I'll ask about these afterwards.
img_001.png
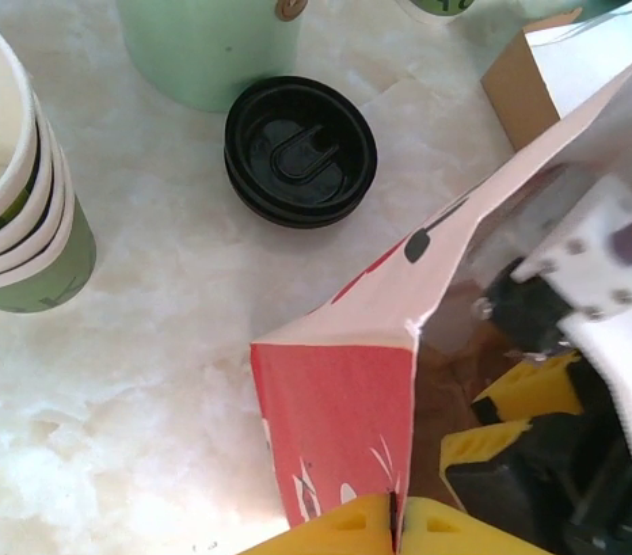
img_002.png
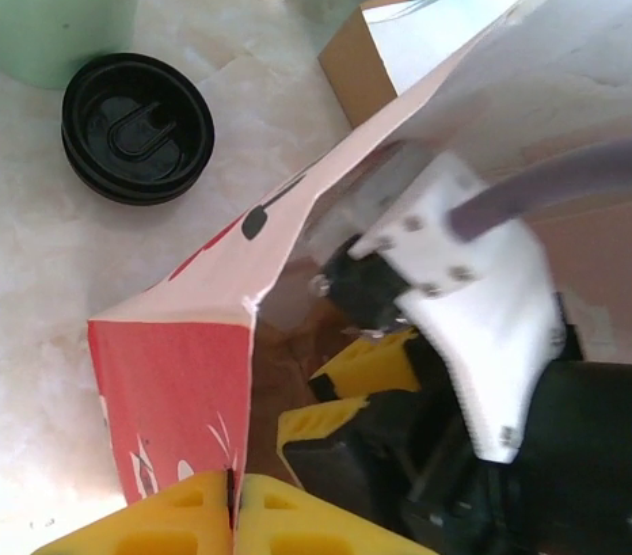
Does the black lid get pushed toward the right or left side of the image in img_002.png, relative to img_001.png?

left

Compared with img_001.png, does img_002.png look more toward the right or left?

right

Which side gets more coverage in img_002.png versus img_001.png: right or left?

right

